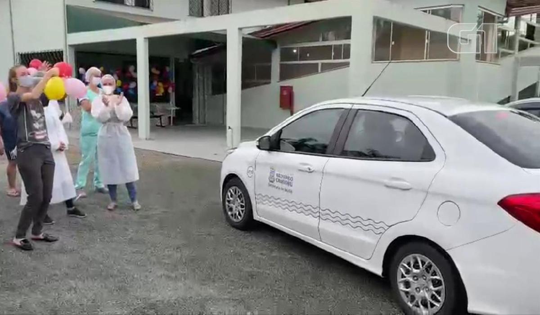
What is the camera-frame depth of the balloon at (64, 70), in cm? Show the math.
Opposite edges: (53, 66), (71, 66)
Actual span parallel to the image plane: about 21.2 cm
Span in pixels = 71 - 53 = 18 px
Focal length: about 480 px
Distance from the camera = focal length * actual span / span in pixels = 480 * 21.2 / 18 = 565.3 cm
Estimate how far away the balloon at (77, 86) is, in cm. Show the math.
Opposite edges: (65, 88), (86, 88)
Actual span parallel to the image plane: about 24.4 cm
Span in pixels = 86 - 65 = 21 px
Distance from the camera = focal length * actual span / span in pixels = 480 * 24.4 / 21 = 557.7 cm
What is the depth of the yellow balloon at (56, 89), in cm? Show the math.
Opposite edges: (55, 76), (55, 100)
Actual span parallel to the image plane: about 24.1 cm
Span in pixels = 100 - 76 = 24 px
Distance from the camera = focal length * actual span / span in pixels = 480 * 24.1 / 24 = 482.0 cm
